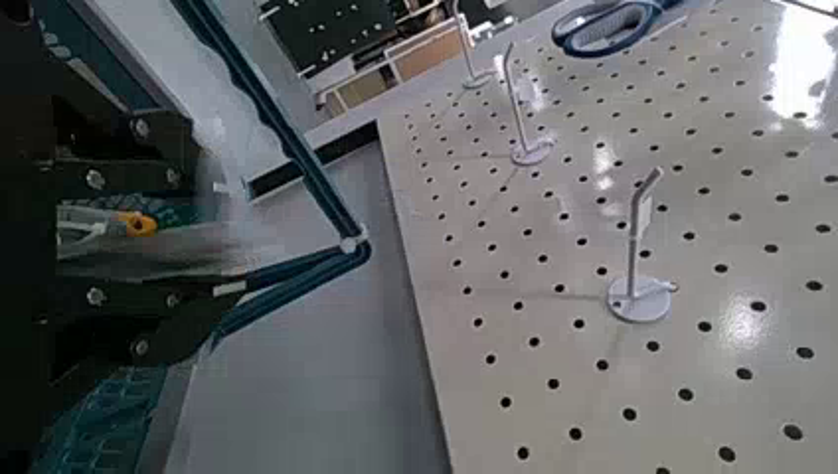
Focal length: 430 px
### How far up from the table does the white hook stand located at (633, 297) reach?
It stands 0.084 metres high.

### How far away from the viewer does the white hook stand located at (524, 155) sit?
I'd say 0.382 metres.

